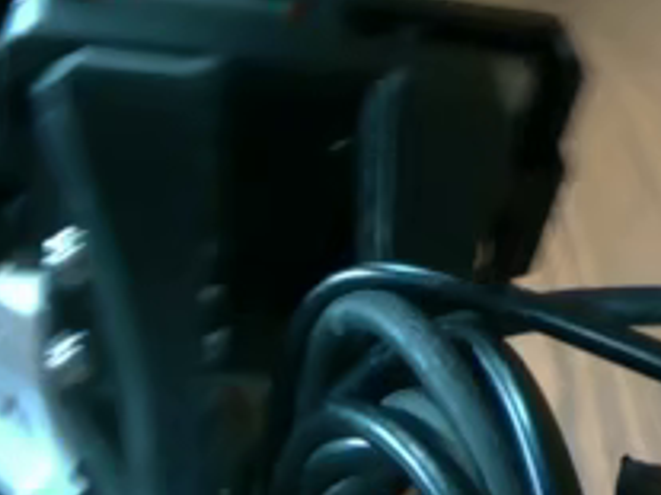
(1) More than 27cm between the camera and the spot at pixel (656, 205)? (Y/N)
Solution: Y
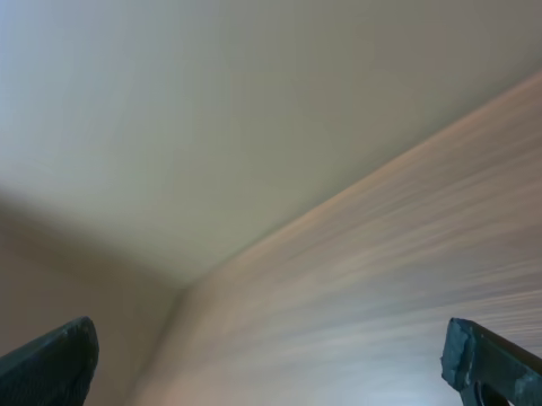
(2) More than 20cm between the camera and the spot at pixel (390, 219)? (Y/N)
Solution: Y
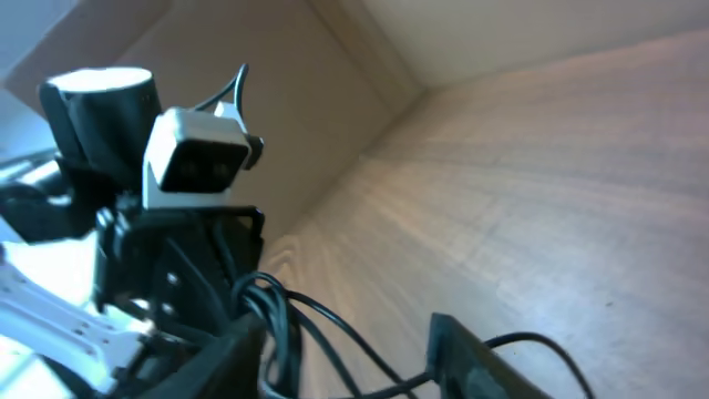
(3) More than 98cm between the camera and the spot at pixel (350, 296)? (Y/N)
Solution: N
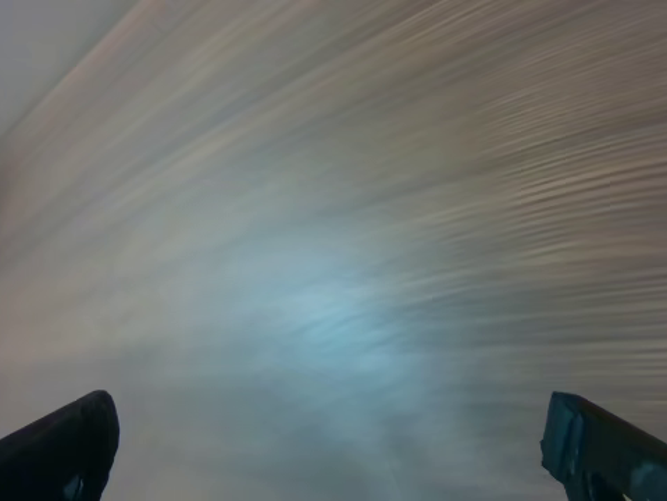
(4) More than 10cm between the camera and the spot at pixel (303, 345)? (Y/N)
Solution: Y
